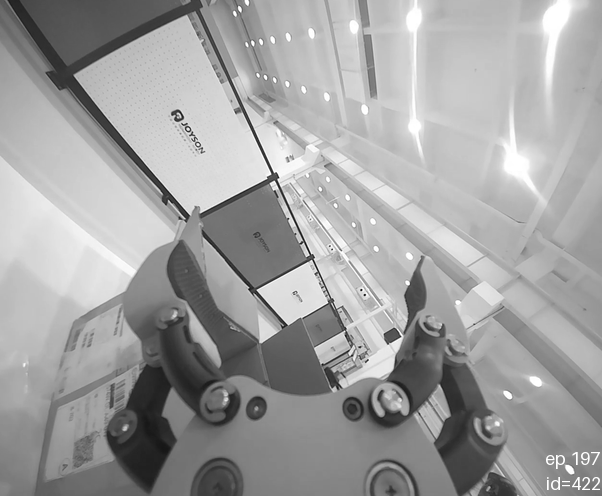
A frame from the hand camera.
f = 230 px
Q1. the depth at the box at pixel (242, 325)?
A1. 1.6 ft.

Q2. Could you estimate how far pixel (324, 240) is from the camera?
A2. Looks like 25.4 ft.

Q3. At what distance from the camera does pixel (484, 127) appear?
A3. It's 12.7 ft away.

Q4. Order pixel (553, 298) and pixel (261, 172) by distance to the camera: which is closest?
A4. It looks like pixel (261, 172) is nearer.

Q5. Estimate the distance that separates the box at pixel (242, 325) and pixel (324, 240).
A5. Looks like 24.1 ft.

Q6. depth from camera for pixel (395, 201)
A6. 20.6 ft or so.

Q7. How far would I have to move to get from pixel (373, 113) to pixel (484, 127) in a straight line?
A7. I get 9.1 ft.

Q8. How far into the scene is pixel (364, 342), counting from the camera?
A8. It's about 20.3 ft away.

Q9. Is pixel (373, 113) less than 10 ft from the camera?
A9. nope

